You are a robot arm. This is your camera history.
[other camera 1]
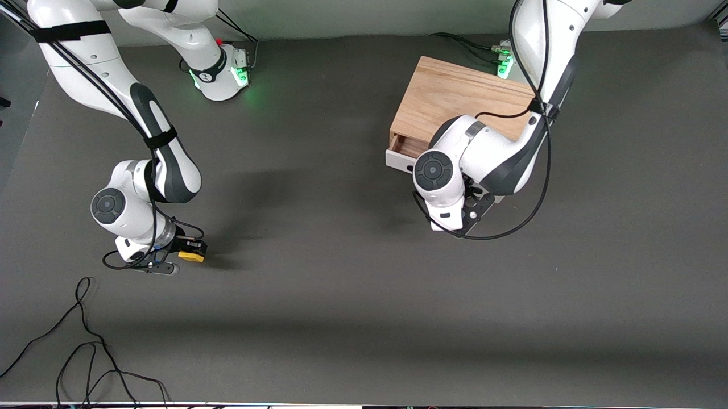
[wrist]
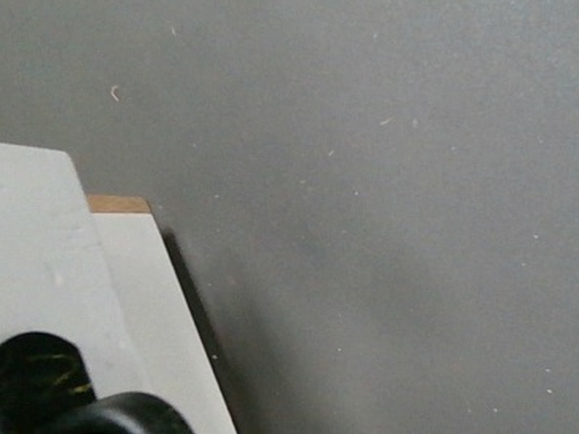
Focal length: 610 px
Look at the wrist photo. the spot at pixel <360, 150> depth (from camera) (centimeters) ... 27.7
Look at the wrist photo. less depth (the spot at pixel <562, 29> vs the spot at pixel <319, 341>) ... spot at pixel <562, 29>
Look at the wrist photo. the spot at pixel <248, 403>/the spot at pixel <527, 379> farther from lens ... spot at pixel <248, 403>
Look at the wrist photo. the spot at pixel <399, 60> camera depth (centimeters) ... 26.9
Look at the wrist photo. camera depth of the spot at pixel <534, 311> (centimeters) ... 24.4
